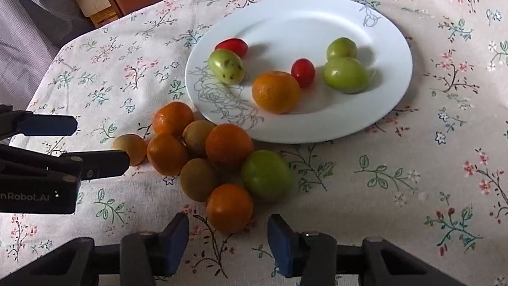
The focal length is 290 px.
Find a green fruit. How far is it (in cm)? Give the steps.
Location: (266, 175)
Opposite edges: (248, 157), (284, 193)
Span in the image = √((284 − 248)² + (193 − 157)²) = 51 px
Actual span ≈ 3.1 cm
Depth = focal length × actual span / span in the image = 290 × 3.1 / 51 = 17.6 cm
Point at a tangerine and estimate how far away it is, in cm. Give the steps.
Location: (275, 90)
Opposite edges: (252, 92), (300, 92)
Span in the image = 300 − 252 = 48 px
Actual span ≈ 3.5 cm
Depth = focal length × actual span / span in the image = 290 × 3.5 / 48 = 21.1 cm
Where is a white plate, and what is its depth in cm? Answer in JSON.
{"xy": [284, 30], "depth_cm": 27.9}
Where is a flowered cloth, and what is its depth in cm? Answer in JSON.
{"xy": [445, 177], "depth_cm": 15.5}
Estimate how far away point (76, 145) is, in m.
0.279
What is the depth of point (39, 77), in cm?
55.4
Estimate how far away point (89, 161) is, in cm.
17.0
